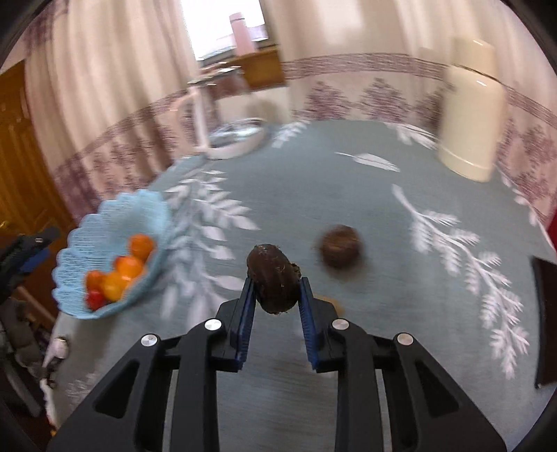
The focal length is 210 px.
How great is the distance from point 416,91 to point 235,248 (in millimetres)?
553

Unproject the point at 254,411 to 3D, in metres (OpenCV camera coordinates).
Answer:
(-0.017, 0.135, 0.115)

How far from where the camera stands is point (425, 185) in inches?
9.68

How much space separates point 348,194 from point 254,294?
0.203 metres

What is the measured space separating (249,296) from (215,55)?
87.1 centimetres

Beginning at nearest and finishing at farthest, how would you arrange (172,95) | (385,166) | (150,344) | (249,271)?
(150,344)
(249,271)
(385,166)
(172,95)

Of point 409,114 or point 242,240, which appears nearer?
point 242,240

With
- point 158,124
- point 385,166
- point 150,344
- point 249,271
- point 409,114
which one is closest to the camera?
point 150,344

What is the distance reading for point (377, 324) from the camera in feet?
0.485

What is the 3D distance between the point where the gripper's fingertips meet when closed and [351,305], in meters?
0.078

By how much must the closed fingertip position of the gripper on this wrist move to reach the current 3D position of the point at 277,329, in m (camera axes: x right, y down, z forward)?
(0.000, 0.047, 0.037)

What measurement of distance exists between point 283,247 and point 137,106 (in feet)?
2.511

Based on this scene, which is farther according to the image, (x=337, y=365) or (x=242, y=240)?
(x=242, y=240)

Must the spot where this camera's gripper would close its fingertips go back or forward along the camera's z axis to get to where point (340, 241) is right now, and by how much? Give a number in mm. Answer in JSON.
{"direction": "forward", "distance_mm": 62}

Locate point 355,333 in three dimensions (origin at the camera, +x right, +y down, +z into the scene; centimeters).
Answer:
(3.0, 4.0, 7.2)

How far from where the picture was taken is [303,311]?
0.095 m

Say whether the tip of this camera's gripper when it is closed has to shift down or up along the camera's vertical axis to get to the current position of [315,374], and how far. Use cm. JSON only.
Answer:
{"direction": "down", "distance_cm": 7.2}

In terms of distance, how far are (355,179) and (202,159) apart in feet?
1.167

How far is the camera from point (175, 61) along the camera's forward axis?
45.8 cm

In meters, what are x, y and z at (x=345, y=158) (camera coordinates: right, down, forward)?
(0.115, -0.119, 0.331)

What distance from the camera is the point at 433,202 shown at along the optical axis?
22.2 centimetres

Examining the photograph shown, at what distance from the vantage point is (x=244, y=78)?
521mm

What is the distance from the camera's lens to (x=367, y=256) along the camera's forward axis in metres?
0.197

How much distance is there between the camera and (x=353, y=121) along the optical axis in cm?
45.0

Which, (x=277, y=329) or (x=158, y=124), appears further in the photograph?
(x=158, y=124)

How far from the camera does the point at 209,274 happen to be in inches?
8.71

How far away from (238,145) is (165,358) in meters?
0.426
